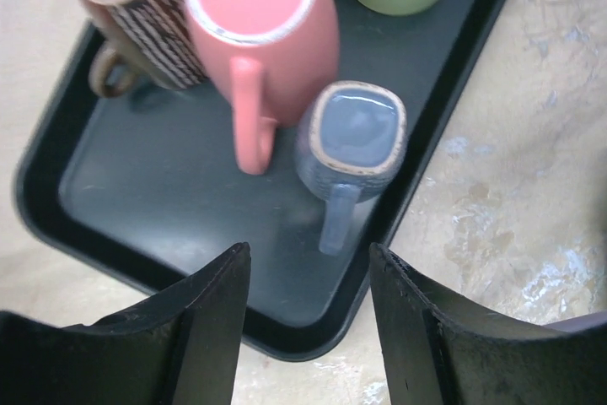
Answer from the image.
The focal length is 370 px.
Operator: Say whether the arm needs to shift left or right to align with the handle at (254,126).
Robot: Left.
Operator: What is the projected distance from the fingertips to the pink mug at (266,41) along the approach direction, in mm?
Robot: 78 mm.
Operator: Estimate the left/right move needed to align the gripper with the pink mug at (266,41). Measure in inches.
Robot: 0.7 in left.
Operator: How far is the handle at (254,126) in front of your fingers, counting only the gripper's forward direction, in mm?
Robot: 75 mm.
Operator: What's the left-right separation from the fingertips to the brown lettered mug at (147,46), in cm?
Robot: 8.9 cm left.
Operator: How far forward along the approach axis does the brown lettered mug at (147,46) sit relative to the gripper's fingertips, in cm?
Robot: 12.1 cm.
